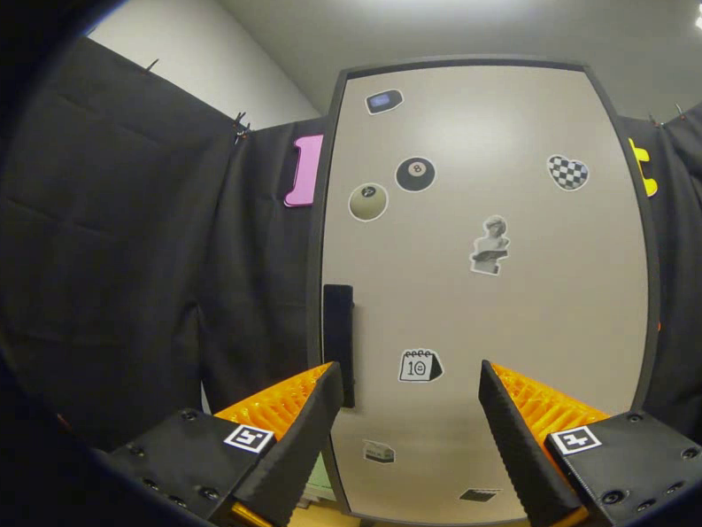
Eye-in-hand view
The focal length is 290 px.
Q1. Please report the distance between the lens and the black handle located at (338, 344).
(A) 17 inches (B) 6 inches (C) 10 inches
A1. C

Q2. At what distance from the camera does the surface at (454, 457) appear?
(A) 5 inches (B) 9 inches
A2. B

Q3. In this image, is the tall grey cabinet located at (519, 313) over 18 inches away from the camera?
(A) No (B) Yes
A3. A

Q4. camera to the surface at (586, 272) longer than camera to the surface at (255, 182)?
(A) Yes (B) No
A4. B

